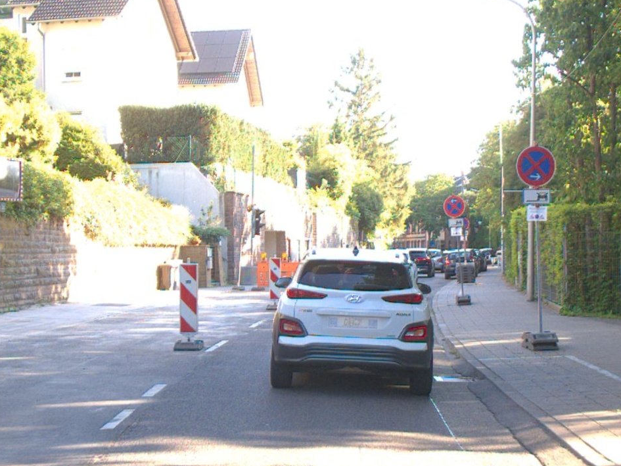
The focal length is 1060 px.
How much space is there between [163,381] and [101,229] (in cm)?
1955

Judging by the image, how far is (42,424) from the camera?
923cm

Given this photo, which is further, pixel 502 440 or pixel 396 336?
pixel 396 336

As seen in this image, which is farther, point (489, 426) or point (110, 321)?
point (110, 321)

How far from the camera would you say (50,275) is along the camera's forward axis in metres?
27.7

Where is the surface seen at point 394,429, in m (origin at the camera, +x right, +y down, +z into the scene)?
(0.75, 1.66, 9.43)

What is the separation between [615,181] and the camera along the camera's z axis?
1172 inches

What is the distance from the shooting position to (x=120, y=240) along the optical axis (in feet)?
109

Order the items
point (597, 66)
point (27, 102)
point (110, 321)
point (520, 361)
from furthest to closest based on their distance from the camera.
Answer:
point (27, 102), point (597, 66), point (110, 321), point (520, 361)

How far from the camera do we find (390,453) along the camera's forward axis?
27.3ft

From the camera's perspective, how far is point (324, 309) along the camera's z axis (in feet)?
36.4

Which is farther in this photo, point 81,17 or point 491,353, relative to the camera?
point 81,17

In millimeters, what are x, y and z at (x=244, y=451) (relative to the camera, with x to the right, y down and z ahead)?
(-508, 1607, 8189)

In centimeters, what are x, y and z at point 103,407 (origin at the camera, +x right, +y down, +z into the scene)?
(-200, 161, 1019)

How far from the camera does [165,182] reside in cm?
4674

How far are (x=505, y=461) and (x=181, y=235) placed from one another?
33.0 meters

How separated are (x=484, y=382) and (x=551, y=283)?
16.6 meters

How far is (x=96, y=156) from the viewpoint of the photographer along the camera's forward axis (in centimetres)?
4505

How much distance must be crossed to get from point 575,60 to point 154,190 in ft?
77.6

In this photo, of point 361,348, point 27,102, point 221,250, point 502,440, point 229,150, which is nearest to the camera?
point 502,440

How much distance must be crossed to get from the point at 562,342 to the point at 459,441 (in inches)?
319

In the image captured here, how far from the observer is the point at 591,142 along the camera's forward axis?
104ft

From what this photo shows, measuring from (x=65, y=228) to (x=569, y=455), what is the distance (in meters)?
22.8
